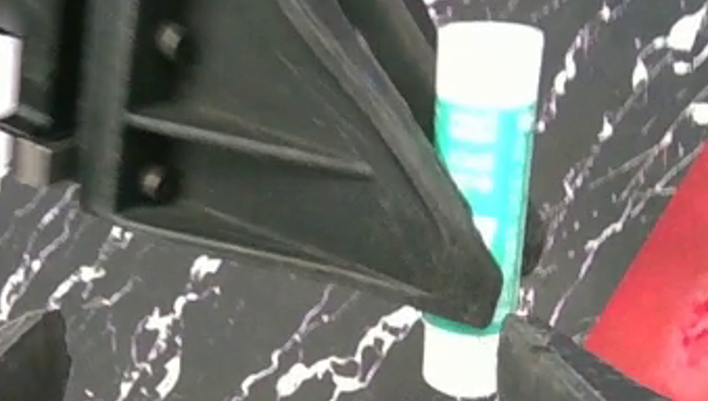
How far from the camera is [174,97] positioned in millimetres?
182

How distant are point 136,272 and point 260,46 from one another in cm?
43.7

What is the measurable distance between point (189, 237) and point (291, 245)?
21 millimetres

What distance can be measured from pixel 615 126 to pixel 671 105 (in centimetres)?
2.8

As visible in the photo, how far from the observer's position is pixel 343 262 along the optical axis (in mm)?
181

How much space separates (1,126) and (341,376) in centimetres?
32.3

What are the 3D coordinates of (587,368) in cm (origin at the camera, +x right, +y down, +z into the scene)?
(2.9, 2.1, 11.4)

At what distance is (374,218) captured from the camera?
176 millimetres

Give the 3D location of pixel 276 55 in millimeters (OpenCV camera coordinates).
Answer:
(-15, -28, 173)

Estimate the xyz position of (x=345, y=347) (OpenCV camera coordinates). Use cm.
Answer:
(-0.5, 7.9, 48.3)

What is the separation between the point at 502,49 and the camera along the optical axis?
16.8cm

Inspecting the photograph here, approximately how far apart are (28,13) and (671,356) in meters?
0.315

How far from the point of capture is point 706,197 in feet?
1.371

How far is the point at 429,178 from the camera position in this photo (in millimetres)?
170

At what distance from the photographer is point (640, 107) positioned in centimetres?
45.7

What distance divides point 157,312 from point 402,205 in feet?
1.368

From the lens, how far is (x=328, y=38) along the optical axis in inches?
6.46

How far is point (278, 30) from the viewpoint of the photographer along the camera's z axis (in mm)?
172
